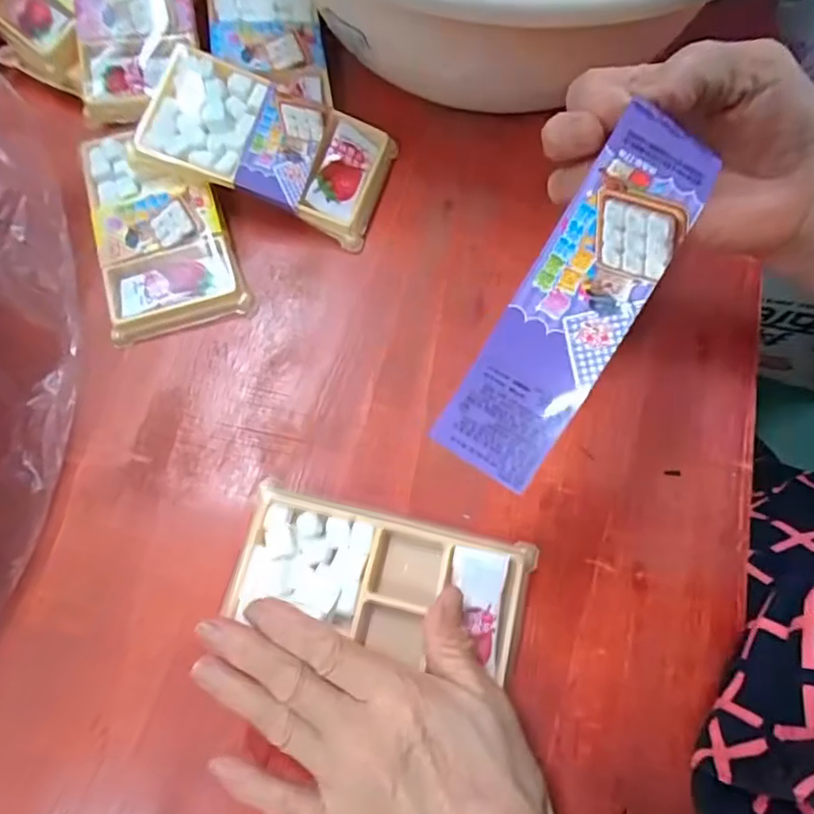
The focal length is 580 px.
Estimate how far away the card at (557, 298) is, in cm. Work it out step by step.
Endpoints: (681, 129), (472, 467)
Real span: about 13.1 cm
Span in the image = sqrt((681 - 472)^2 + (467 - 129)^2) = 397 px
Distance = focal length * real span / span in the image = 580 * 13.1 / 397 = 19.1 cm
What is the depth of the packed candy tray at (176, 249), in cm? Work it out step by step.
Endpoints: (131, 131), (181, 329)
Real span: about 11.8 cm
Span in the image = sqrt((181 - 131)^2 + (329 - 131)^2) = 204 px
Distance = focal length * real span / span in the image = 580 * 11.8 / 204 = 33.5 cm
